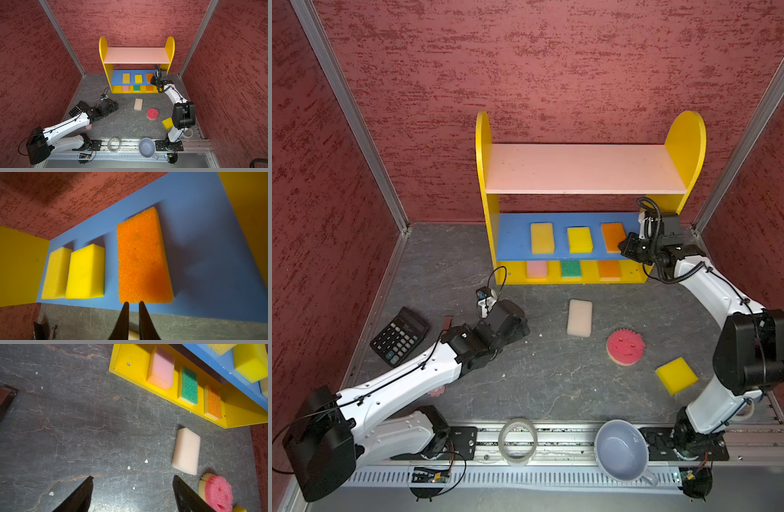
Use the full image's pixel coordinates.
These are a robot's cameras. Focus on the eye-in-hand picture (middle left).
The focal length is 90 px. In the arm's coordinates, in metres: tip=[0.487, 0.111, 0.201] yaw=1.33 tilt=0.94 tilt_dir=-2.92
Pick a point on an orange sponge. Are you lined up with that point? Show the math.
Orange sponge: pixel (142, 259)
Going straight down, the gripper lands at: (147, 303)
Offset right in the image ≈ 0.005 m (measured parallel to the ground, though from here the point appears left of the landing spot)
Offset up in the image ≈ 0.052 m
Image right, in the arm's axes = (cos(yaw), sin(yaw)) = (cos(1.33), sin(1.33)) = (0.238, 0.971)
Image up, in the arm's axes = (-sin(yaw), cos(yaw)) = (-0.971, 0.238)
Move = offset right × image right + offset up × image up = 0.005 × (0.238, 0.971) + 0.052 × (-0.971, 0.238) = (-0.049, 0.017) m
Goal = tip + move = (0.487, 0.111) + (-0.049, 0.017) = (0.438, 0.128) m
Distance to move = √((-0.049)² + 0.017²) = 0.052 m
Lined up (within 0.02 m)? 0.052 ≥ 0.02, so no
